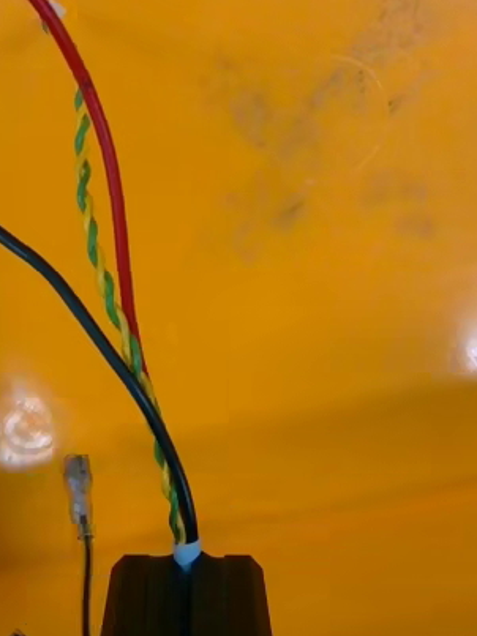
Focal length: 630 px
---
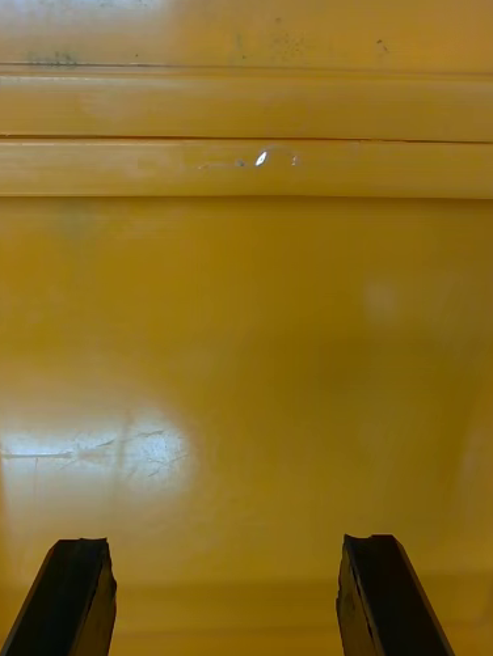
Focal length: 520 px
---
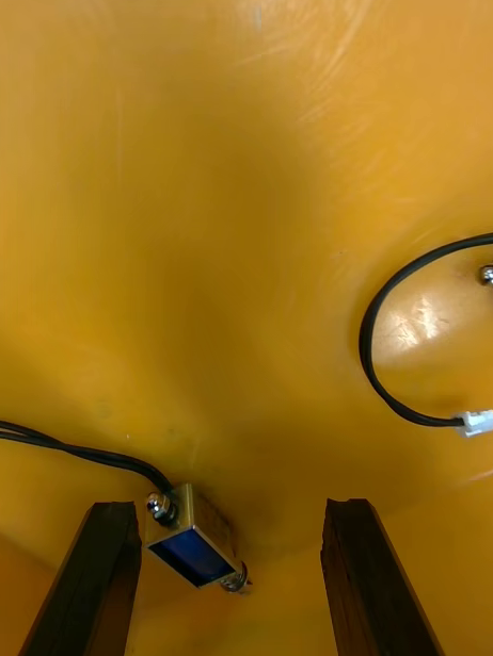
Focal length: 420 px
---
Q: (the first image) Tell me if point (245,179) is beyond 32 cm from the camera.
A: no
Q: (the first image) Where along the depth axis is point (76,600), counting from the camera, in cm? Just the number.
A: 21.1
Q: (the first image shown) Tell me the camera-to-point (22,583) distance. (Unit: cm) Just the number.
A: 21.8
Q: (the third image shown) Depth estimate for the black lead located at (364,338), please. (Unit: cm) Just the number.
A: 9.3
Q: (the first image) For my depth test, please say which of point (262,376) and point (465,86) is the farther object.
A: point (262,376)
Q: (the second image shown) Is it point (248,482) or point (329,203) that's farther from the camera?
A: point (248,482)
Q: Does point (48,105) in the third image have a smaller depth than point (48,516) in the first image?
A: yes
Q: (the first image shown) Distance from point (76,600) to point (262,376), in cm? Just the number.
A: 9.9
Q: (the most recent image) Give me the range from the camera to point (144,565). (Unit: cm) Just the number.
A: 13.8
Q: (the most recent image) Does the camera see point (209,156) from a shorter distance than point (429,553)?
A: yes
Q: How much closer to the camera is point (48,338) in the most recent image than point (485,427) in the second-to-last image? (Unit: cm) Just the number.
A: 17.5
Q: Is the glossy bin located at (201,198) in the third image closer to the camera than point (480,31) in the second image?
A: yes
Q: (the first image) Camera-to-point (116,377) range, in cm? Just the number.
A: 19.3
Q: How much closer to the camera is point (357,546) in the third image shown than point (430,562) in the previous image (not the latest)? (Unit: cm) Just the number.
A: 21.7
